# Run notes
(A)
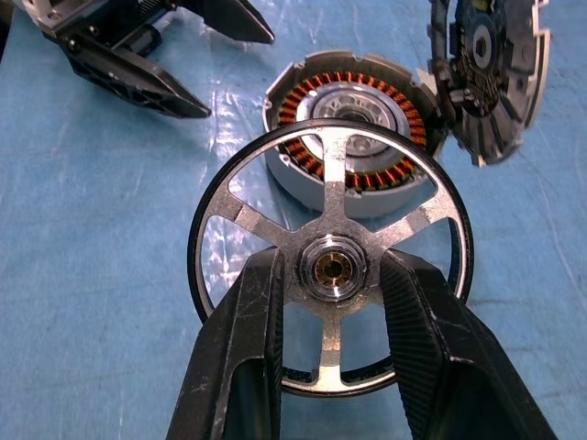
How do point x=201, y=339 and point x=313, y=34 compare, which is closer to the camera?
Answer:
point x=201, y=339
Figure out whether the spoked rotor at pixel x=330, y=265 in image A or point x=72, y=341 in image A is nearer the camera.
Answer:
the spoked rotor at pixel x=330, y=265 in image A
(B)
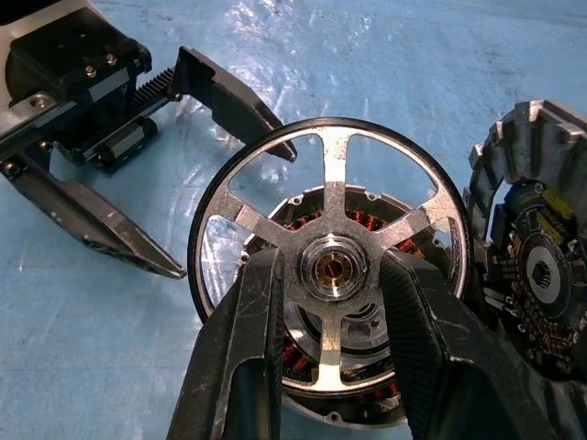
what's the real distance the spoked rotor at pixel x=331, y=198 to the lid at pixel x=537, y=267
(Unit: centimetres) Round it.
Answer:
7 centimeters
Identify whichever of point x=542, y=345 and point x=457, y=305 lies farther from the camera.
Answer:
point x=542, y=345
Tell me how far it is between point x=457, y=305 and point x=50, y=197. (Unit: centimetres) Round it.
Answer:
14 centimeters
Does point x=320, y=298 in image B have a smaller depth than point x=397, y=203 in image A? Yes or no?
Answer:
yes
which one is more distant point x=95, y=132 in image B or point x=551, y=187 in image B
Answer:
point x=95, y=132 in image B
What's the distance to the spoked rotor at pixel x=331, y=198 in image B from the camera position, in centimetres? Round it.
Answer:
10 centimeters
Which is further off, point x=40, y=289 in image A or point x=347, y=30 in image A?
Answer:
point x=347, y=30 in image A
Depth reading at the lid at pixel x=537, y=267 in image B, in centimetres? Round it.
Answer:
11 centimeters
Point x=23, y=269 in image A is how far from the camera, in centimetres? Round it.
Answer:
17 centimeters
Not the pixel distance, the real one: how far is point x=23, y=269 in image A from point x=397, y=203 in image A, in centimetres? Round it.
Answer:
18 centimeters
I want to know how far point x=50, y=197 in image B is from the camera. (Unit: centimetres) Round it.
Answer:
13 centimeters
